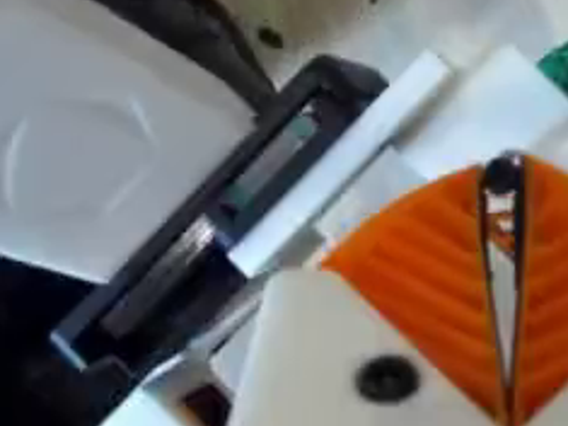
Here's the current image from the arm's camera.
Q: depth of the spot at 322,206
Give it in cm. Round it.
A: 22
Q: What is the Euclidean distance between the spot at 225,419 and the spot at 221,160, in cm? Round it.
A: 8
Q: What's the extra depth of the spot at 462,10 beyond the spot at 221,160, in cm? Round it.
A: 16
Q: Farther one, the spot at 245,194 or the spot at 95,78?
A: spot at 245,194
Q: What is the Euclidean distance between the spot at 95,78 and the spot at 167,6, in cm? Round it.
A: 7
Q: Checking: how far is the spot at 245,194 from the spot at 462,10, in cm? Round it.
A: 20
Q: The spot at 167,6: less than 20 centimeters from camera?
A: nope
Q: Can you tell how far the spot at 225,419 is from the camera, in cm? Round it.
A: 26
